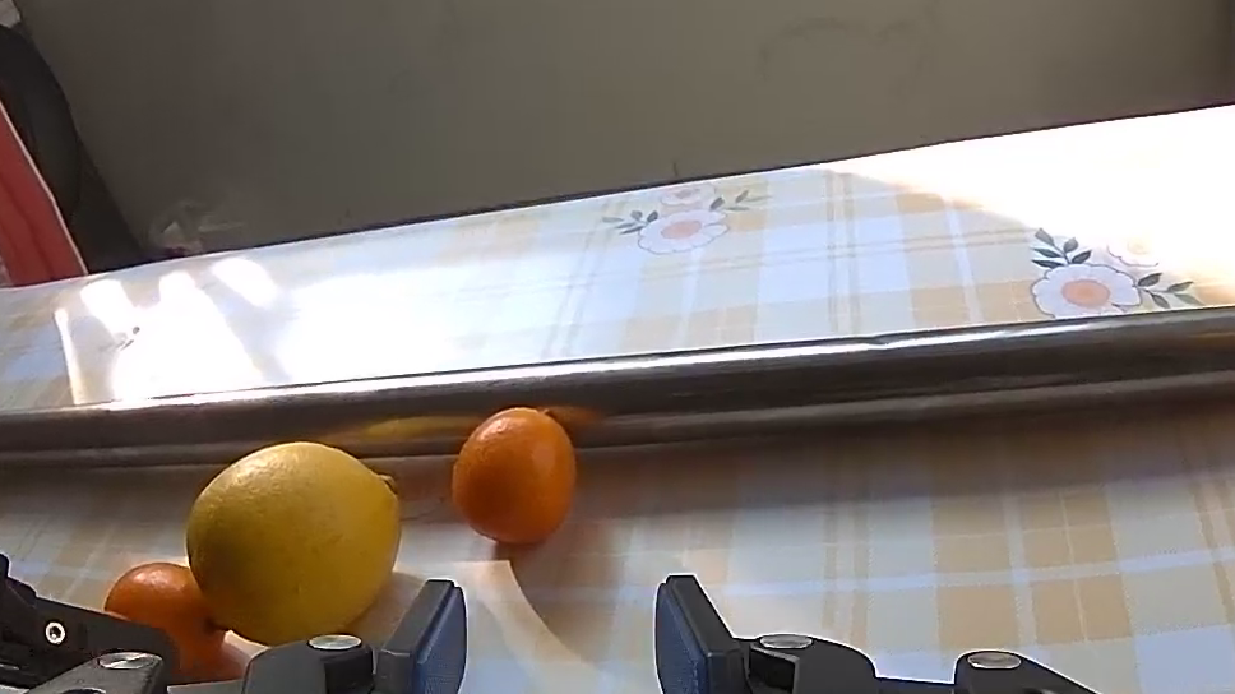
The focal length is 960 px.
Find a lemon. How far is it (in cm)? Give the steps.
Position in the image: (299, 530)
Edge pixels: (190, 567), (400, 515)
Span in pixels = √((400 − 190)² + (567 − 515)²) = 216 px
Physical span ≈ 6.4 cm
Distance = focal length × physical span ÷ span in pixels = 960 × 6.4 ÷ 216 = 28.4 cm
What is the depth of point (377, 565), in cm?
27.6
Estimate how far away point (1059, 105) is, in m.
1.28
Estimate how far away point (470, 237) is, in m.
0.48
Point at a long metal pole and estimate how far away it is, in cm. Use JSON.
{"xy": [944, 379], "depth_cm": 26.4}
